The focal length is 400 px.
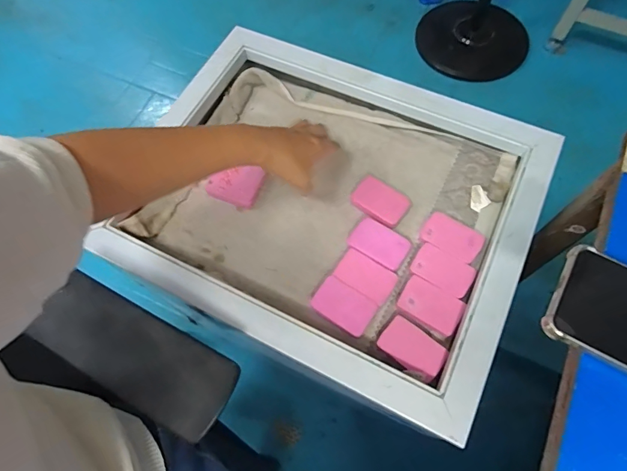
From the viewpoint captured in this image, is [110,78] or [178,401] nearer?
[178,401]

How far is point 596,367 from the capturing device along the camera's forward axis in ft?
0.910

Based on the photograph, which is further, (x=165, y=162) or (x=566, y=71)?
(x=566, y=71)

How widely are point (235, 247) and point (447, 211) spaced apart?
0.285m

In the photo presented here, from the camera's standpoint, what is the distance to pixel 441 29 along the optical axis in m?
1.376

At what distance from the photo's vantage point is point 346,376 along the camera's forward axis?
1.402 ft

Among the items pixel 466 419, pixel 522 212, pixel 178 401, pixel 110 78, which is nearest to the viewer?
pixel 178 401

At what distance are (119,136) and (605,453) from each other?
0.423 metres

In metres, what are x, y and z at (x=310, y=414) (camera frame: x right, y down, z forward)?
(-0.008, 0.409, 0.924)

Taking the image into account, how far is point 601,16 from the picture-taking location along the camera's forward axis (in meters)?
1.284

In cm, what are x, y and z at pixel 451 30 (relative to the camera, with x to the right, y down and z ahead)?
(46.0, -68.2, 134.4)

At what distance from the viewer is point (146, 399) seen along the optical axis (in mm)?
340

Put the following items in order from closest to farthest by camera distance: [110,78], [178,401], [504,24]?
[178,401] → [504,24] → [110,78]

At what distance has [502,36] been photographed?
51.56 inches

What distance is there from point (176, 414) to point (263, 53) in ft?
1.694

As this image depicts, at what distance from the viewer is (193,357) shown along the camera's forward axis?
13.95 inches

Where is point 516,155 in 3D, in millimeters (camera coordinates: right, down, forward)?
(272, -107, 542)

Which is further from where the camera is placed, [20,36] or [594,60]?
[20,36]

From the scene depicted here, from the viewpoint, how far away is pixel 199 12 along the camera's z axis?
155.7 centimetres

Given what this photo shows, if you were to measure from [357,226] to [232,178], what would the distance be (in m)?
0.181

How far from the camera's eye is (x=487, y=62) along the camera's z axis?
1.353m

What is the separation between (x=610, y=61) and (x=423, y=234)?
132.3 centimetres

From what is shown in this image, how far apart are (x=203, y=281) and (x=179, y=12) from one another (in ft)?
4.849
